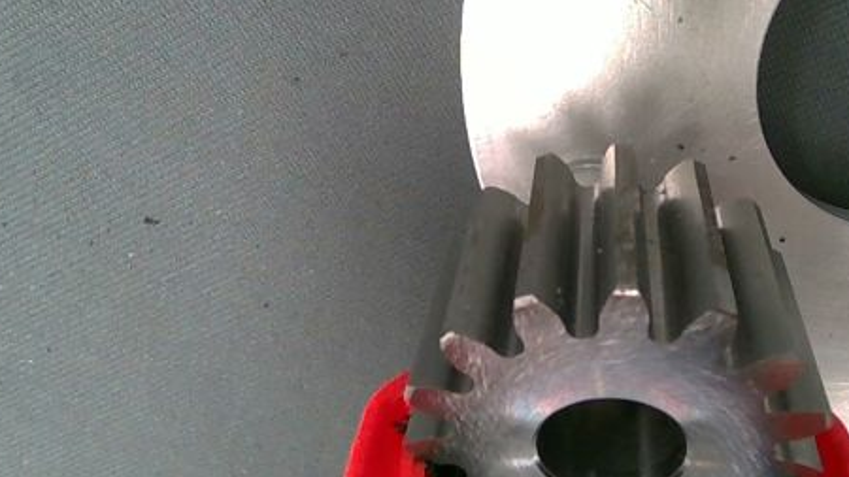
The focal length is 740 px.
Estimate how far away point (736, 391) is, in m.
0.071
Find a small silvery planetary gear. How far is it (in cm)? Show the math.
Location: (614, 379)
Edges: (436, 321), (824, 400)
Size in the image = √((824 - 436)² + (400 - 321)²) = 396 px
True size ≈ 3.9 cm
Depth = focal length × true size / size in the image = 740 × 3.9 / 396 = 7.3 cm
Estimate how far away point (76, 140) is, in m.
0.116
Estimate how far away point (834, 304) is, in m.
0.120
